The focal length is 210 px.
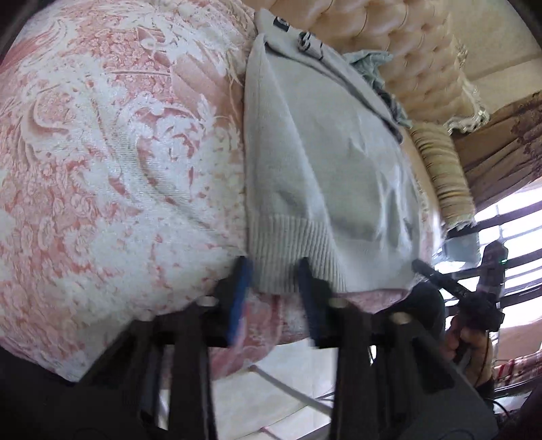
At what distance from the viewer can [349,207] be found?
0.569 ft

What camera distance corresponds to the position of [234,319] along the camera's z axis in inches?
2.82

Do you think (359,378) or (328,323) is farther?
(328,323)

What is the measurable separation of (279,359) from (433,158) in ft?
3.313

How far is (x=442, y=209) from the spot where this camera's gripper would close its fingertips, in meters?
0.866

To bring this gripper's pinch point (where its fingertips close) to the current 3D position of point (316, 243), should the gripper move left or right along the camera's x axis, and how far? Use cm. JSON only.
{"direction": "right", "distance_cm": 2.7}

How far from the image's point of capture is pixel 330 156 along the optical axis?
0.180 meters

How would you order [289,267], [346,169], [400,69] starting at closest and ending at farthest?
[289,267]
[346,169]
[400,69]

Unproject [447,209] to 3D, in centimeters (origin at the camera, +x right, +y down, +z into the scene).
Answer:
(71.3, -3.1, 63.1)

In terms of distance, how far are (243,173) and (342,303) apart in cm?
9.4

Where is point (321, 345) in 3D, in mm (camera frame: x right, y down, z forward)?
(18, 47, 64)

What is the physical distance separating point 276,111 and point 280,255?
0.326 ft

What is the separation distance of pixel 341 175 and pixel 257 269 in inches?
4.57

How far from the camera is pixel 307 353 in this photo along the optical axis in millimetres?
727

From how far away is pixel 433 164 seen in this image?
0.666m

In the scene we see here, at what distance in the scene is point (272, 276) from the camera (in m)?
0.113

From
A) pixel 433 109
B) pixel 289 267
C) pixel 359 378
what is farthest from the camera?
pixel 433 109

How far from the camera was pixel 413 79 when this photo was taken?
21.52 inches

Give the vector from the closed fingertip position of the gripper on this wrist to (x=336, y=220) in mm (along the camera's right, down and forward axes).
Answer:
(52, -32, 34)

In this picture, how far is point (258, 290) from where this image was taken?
0.115 m

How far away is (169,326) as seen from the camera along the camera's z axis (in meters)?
0.063

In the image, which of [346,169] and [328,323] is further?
[346,169]

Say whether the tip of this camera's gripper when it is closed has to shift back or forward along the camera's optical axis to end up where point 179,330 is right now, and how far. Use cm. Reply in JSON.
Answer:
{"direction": "back", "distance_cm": 7.2}

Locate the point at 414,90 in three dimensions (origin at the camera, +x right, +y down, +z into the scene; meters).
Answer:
(0.593, -0.525, 0.605)

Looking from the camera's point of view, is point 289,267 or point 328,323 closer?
point 328,323

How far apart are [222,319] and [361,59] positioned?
668 mm

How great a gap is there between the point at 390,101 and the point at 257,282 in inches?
25.35
